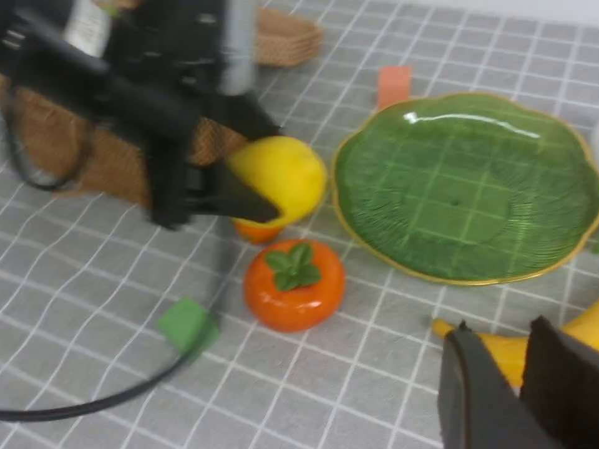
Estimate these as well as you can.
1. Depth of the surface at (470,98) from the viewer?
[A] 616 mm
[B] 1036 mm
[A] 616 mm
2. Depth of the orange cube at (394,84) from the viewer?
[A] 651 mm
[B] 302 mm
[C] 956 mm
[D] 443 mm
[A] 651 mm
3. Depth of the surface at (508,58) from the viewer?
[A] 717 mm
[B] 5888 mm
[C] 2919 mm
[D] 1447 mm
[A] 717 mm
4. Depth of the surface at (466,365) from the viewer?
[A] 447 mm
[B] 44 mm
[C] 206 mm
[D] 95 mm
[D] 95 mm
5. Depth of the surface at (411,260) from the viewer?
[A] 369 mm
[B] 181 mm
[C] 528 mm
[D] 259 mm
[C] 528 mm
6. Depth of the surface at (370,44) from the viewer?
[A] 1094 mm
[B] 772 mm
[B] 772 mm
